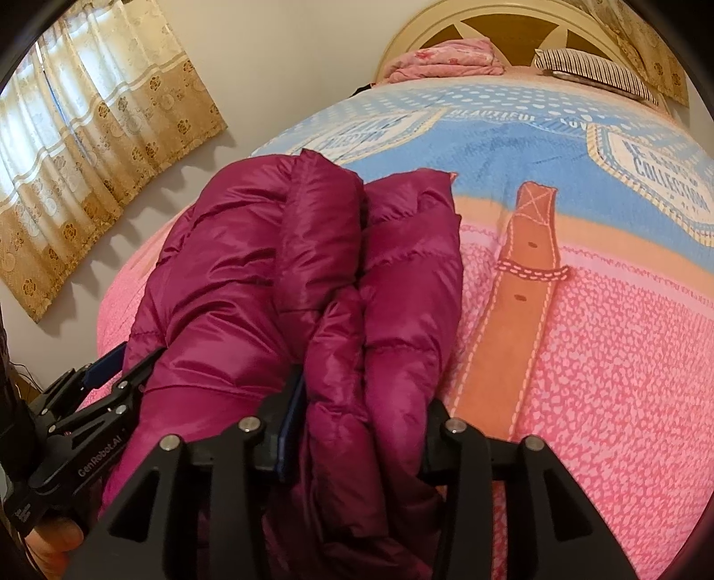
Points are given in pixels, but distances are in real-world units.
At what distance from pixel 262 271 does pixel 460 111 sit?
0.506 m

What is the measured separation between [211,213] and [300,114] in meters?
1.915

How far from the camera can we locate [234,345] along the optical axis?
0.108 m

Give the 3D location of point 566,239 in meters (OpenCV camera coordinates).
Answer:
(0.163, -0.049, 0.154)

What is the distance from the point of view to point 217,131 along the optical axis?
1148mm

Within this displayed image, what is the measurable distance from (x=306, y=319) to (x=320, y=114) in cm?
96.1

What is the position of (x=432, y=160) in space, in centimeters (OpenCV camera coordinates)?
(9.8, -17.0, 28.1)

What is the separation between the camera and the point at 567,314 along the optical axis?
0.123m

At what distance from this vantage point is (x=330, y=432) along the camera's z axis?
0.082 meters

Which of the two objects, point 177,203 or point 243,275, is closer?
point 243,275

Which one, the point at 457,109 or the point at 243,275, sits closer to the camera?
the point at 243,275

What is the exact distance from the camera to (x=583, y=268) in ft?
0.442

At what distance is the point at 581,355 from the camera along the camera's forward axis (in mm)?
105

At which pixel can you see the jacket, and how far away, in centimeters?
[250,267], 12.7 centimeters

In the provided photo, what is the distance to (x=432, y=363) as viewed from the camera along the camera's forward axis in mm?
93

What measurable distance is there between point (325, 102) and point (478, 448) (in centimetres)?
227.6

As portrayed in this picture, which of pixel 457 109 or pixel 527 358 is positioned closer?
pixel 527 358

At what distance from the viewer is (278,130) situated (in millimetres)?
1492
